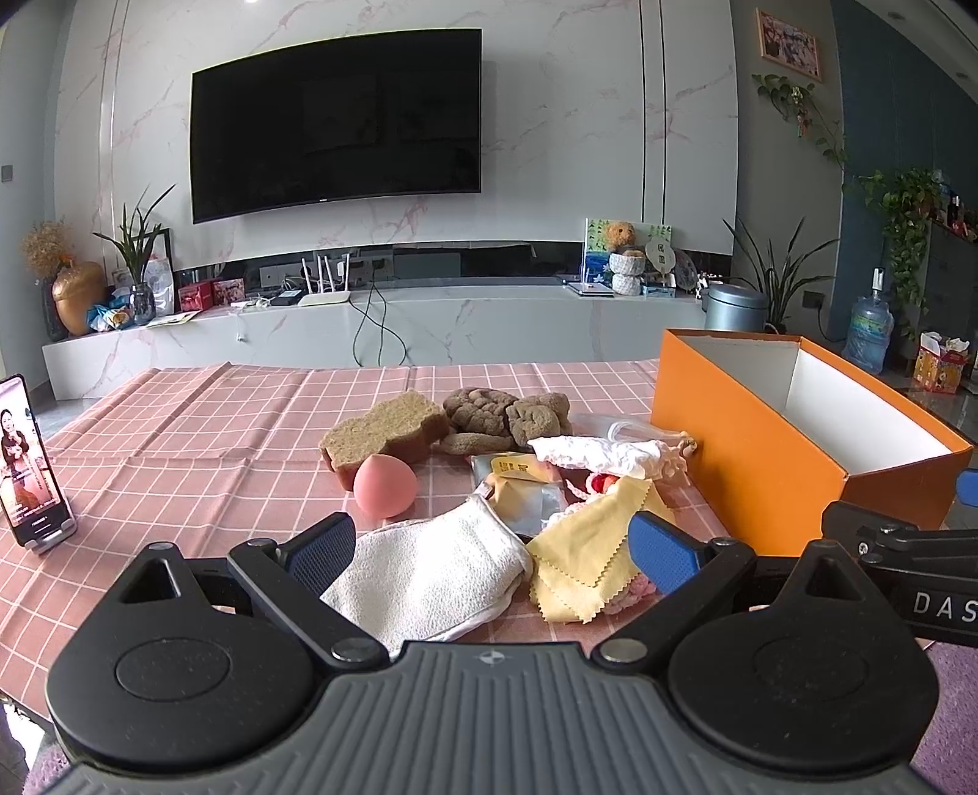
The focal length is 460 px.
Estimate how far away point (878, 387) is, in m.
0.357
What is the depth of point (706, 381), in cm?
38.5
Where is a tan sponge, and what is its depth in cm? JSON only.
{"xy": [386, 432], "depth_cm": 42.1}
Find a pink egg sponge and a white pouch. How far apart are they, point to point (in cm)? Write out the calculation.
Pink egg sponge: at (386, 487), depth ≈ 35.9 cm
White pouch: at (606, 456), depth ≈ 33.6 cm
Offset in the image plane ≈ 17.3 cm
Depth offset = 35.9 - 33.6 = 2.3 cm
Total distance = sqrt(offset in the image plane^2 + depth offset^2) = sqrt(17.3^2 + 2.3^2) = 17.5 cm
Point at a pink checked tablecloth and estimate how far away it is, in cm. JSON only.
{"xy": [184, 441], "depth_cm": 47.7}
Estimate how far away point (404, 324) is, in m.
1.649
